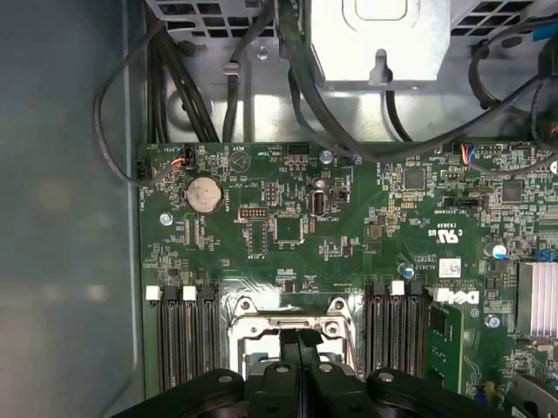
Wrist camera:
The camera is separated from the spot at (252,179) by 0.203 m.
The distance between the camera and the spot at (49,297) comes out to 0.129 m.
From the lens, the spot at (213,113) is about 0.217 m away.
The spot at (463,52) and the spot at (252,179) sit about 0.153 m from each other.
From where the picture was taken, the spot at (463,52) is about 0.212 m away.
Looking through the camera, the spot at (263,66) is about 0.212 m away.
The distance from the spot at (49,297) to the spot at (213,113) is 0.137 m.
